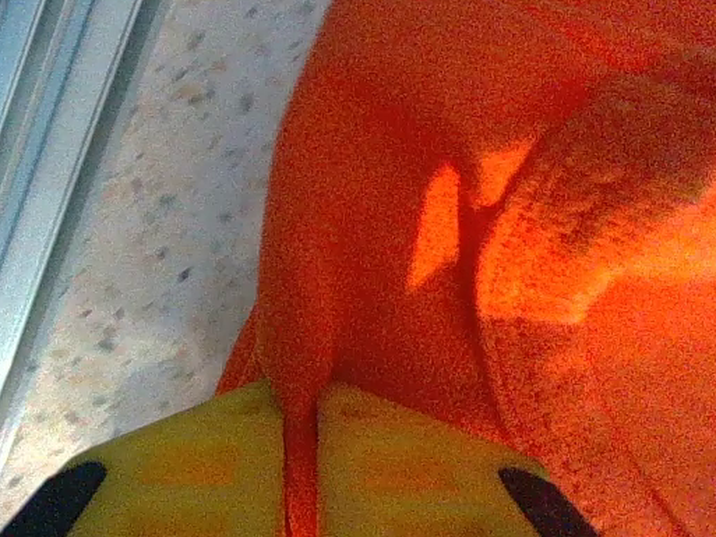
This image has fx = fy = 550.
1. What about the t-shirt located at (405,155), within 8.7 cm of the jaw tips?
yep
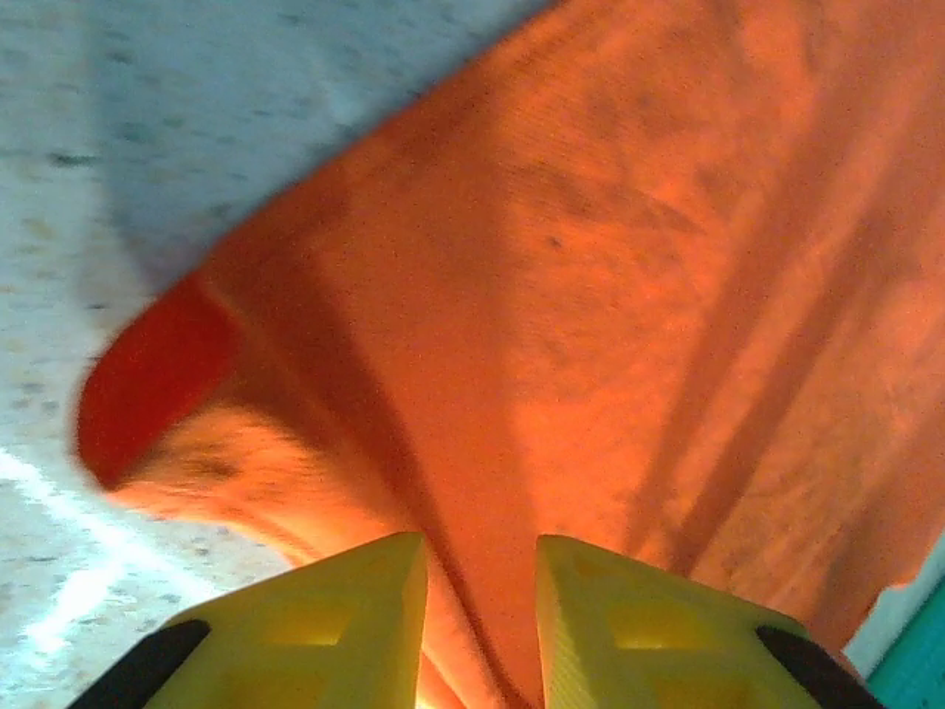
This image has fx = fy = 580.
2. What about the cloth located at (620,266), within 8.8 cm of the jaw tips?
nope
